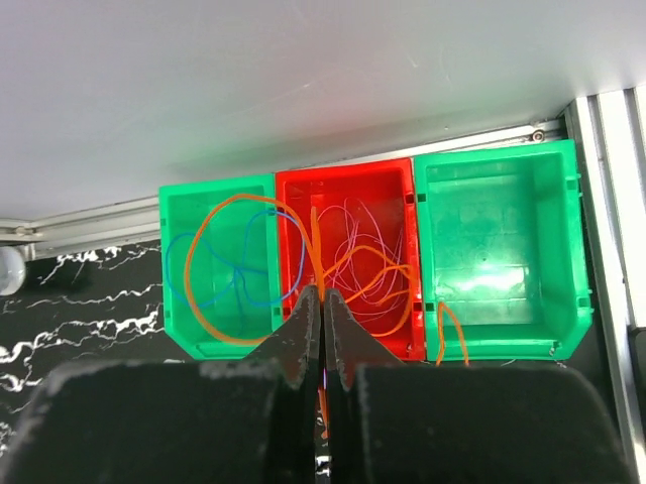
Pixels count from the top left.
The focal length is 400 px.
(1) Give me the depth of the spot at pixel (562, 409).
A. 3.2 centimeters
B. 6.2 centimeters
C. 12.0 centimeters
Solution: A. 3.2 centimeters
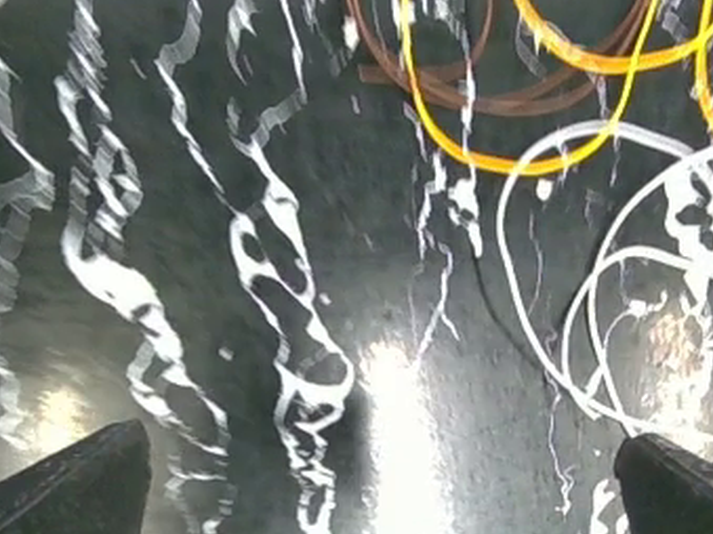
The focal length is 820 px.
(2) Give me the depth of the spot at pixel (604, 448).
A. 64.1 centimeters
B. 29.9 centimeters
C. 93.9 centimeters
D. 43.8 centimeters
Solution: B. 29.9 centimeters
